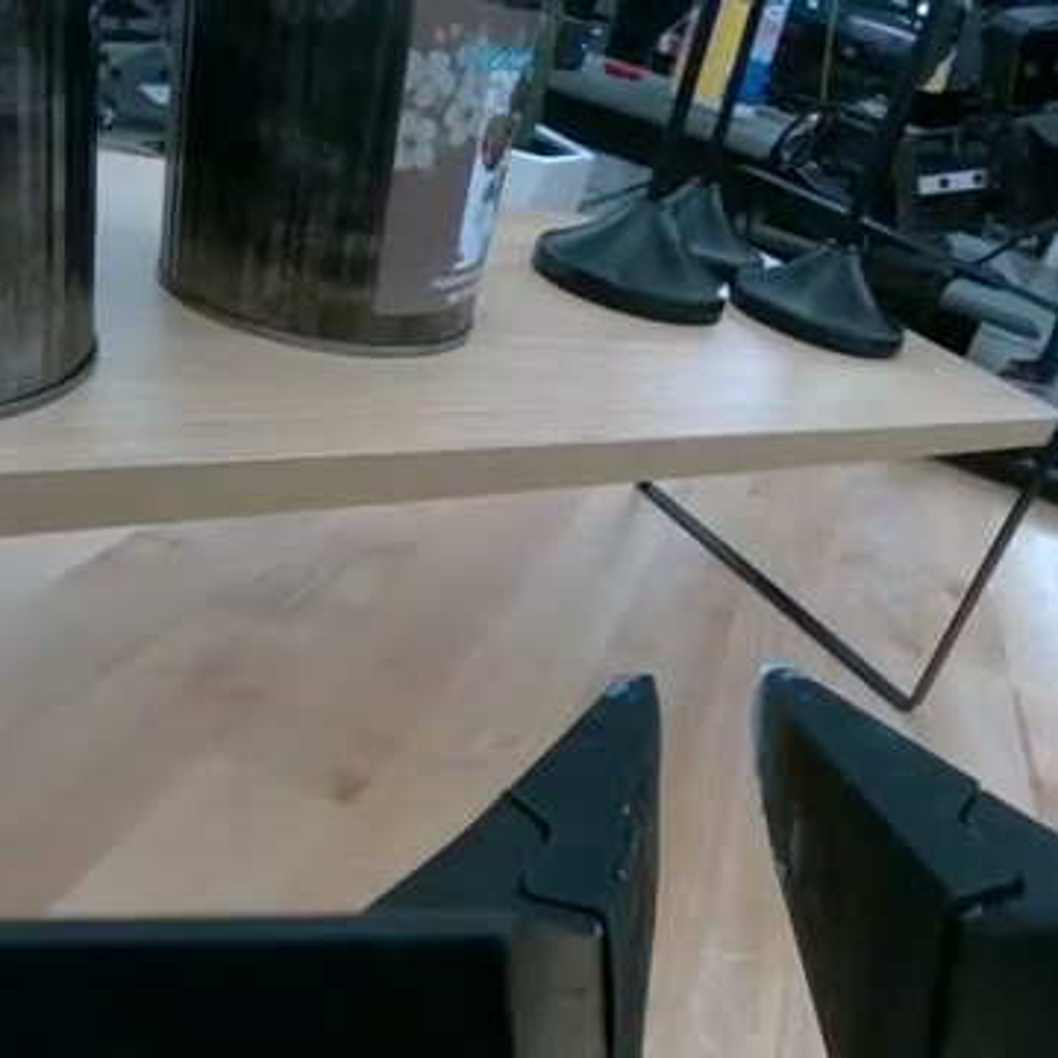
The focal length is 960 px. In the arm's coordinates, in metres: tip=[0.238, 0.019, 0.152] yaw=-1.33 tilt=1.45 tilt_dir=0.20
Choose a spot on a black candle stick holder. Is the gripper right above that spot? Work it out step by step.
Black candle stick holder: at (621, 263)
Spot straight below the gripper: below the picture
Offset right in the picture ≈ -0.008 m
Offset up in the picture ≈ 0.224 m
Picture right, in the arm's axes = (cos(yaw), sin(yaw)) = (cos(-1.33), sin(-1.33)) = (0.238, -0.971)
Picture up, in the arm's axes = (-sin(yaw), cos(yaw)) = (0.971, 0.238)
Move = offset right · picture right + offset up · picture up = -0.008 · (0.238, -0.971) + 0.224 · (0.971, 0.238) = (0.216, 0.061) m
Target = tip + move = (0.238, 0.019) + (0.216, 0.061) = (0.454, 0.080) m
Distance to move = √(0.216² + 0.061²) = 0.224 m
Lined up (within 0.02 m)? 0.224 ≥ 0.02, so no
